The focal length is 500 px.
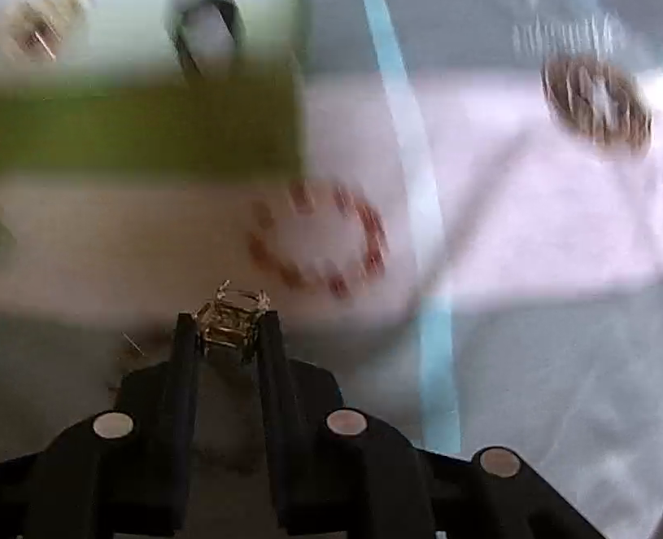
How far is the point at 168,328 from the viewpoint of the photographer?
203mm

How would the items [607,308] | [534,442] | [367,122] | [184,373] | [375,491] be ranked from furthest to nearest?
[367,122] → [607,308] → [534,442] → [184,373] → [375,491]

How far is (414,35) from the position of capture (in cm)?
28.9

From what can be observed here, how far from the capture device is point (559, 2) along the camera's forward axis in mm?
310

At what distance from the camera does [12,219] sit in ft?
0.726

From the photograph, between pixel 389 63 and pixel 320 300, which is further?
pixel 389 63

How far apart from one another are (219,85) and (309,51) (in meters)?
0.121

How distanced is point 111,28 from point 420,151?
0.221m

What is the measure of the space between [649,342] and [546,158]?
0.366ft

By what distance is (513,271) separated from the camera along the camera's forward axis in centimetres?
22.2

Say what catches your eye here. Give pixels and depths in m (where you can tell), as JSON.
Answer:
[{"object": "green box", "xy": [93, 148], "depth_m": 0.210}, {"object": "red-and-white beaded bracelet", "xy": [316, 238]}]

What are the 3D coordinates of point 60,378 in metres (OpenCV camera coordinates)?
(-0.113, 0.050, 0.189)

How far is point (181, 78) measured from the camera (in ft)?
0.569

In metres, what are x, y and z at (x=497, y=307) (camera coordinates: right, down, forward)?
(0.074, 0.018, 0.214)

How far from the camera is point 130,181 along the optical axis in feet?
0.769

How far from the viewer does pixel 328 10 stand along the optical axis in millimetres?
297

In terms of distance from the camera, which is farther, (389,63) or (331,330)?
(389,63)

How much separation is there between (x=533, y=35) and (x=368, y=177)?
0.173m
